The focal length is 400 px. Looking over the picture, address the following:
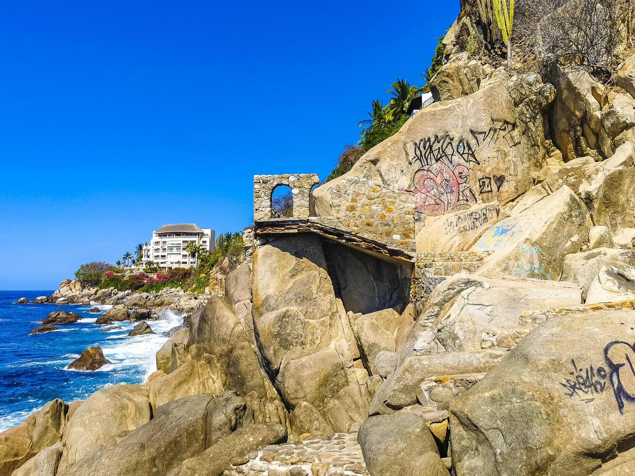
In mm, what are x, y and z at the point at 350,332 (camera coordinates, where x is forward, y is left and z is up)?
(12011, -991, -2842)

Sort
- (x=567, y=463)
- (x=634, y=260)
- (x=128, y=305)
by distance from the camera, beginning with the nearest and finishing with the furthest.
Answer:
(x=567, y=463) < (x=634, y=260) < (x=128, y=305)

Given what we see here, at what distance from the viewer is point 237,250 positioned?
41257mm

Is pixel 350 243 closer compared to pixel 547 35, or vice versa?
pixel 350 243

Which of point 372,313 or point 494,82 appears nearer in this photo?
point 372,313

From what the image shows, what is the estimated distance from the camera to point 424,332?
24.9 ft

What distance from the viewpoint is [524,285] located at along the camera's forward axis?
7302 mm

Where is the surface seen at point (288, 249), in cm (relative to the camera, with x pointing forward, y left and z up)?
(1216, 86, -36)

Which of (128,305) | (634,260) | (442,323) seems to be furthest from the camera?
(128,305)

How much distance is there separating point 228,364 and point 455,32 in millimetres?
22553

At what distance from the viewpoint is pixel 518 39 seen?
1864 centimetres

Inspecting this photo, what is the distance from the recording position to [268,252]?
12.1 metres

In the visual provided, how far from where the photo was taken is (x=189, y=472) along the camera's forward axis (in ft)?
24.5

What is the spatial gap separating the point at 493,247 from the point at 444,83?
11303mm

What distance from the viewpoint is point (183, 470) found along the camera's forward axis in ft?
24.7

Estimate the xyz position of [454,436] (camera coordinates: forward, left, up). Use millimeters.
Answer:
(4842, -1657, -2407)

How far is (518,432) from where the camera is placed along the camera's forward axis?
14.3 ft

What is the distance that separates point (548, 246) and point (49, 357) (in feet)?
104

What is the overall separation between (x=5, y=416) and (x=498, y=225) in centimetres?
2039

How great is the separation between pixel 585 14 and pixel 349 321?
13.9 meters

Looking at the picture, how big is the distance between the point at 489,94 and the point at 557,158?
3.43 m

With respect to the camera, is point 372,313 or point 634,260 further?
point 372,313

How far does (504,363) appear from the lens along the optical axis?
16.7 feet
